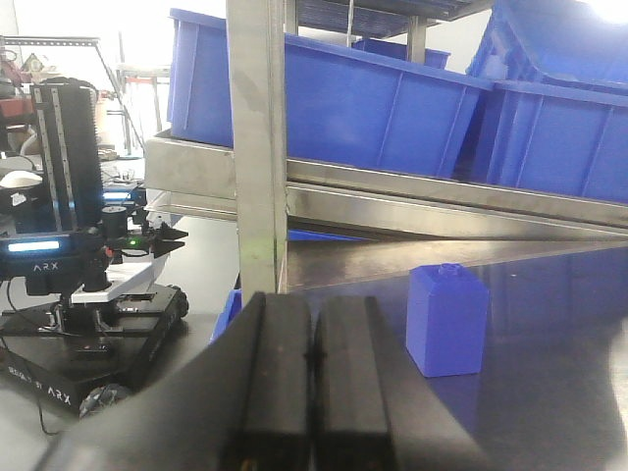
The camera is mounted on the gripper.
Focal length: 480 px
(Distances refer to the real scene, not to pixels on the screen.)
The spot at (473, 116) to the spot at (444, 147), how far?
~6.7 centimeters.
does the camera sit more than 30 centimeters from the spot at (407, 119)
Yes.
What is the Euclidean distance between the spot at (88, 271) and the spot at (319, 147)?
~84.2 centimeters.
For my depth test, please say which of the spot at (473, 116) and the spot at (88, 271) is the farther object.
The spot at (88, 271).
Depth of the spot at (465, 143) from the viewer?
~76.6 centimeters.
